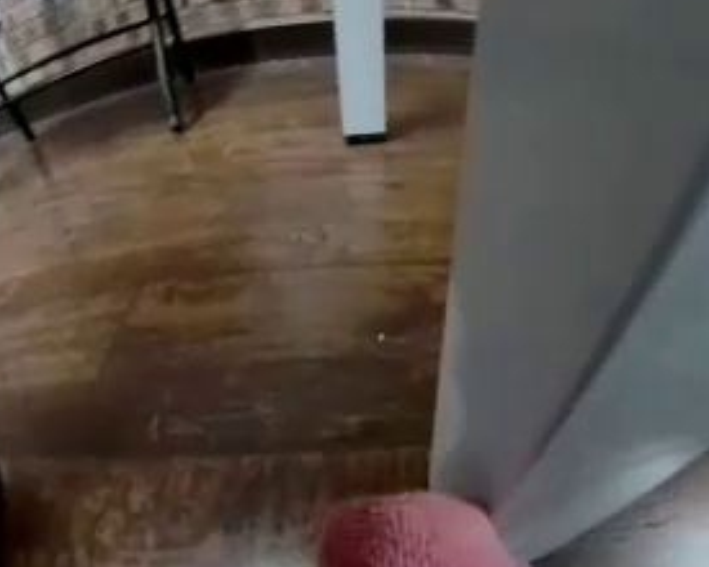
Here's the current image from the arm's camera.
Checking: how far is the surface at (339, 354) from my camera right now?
25.1 centimetres.
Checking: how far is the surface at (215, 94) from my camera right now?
87.9 centimetres.
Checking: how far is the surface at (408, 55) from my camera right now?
100.3 centimetres.
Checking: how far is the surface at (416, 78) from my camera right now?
79.8 centimetres.
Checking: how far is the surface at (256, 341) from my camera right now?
26.7 centimetres.
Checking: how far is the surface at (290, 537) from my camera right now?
16.2 centimetres.
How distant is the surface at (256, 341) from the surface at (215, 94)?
80.7 centimetres.
